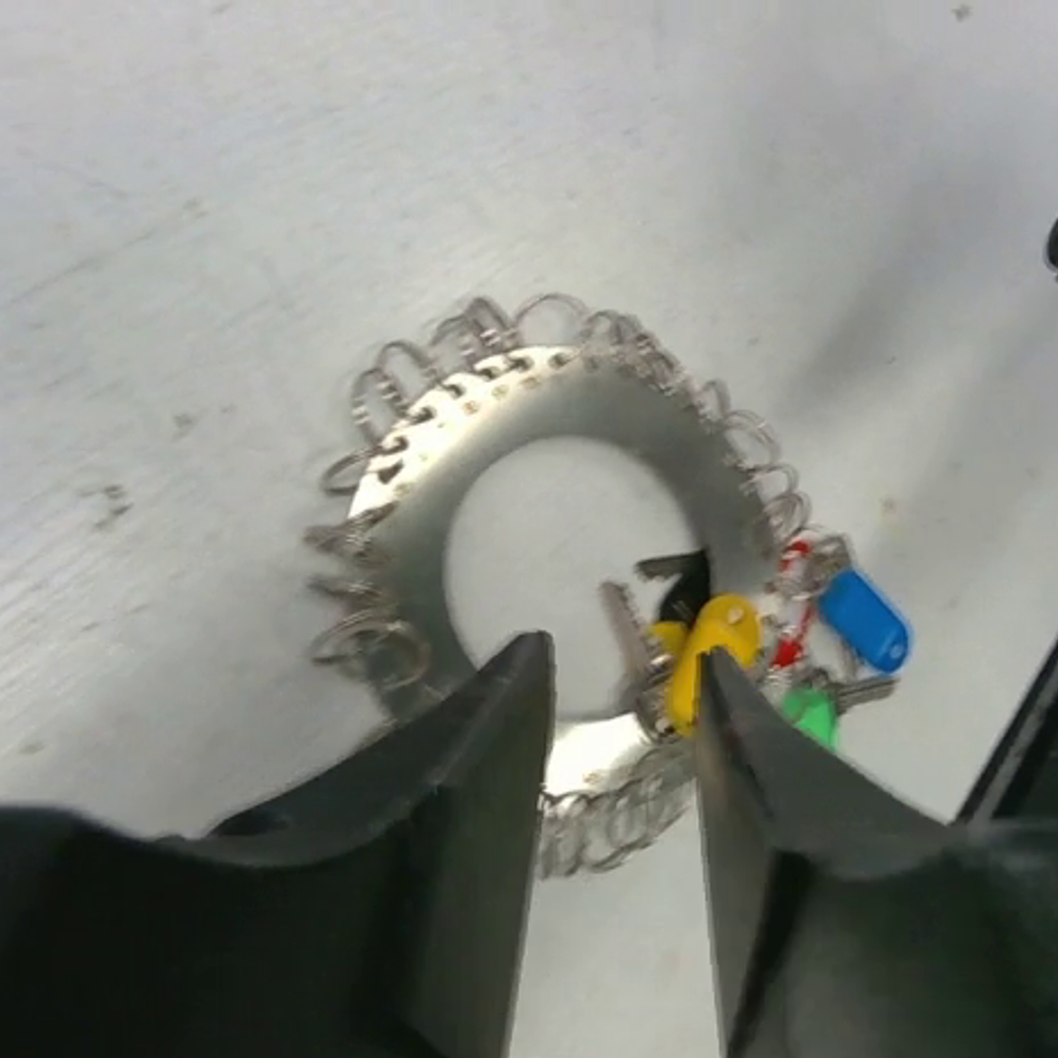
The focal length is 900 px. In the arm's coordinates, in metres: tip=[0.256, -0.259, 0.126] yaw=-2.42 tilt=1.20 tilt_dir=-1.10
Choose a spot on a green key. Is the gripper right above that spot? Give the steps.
Green key: pixel (808, 706)
Spot straight below the gripper: (418, 699)
Gap right in the picture ≈ 0.135 m
Gap up in the picture ≈ 0.005 m
Picture right, in the arm's axes = (cos(yaw), sin(yaw)) = (cos(-2.42), sin(-2.42)) = (-0.751, -0.661)
Picture up, in the arm's axes = (-sin(yaw), cos(yaw)) = (0.661, -0.751)
Move = gap right × picture right + gap up × picture up = 0.135 × (-0.751, -0.661) + 0.005 × (0.661, -0.751) = (-0.098, -0.093) m
New position = tip + move = (0.256, -0.259) + (-0.098, -0.093) = (0.158, -0.352) m
Length of the move = √((-0.098)² + (-0.093)²) = 0.135 m
Lined up (within 0.02 m)? 0.135 ≥ 0.02, so no
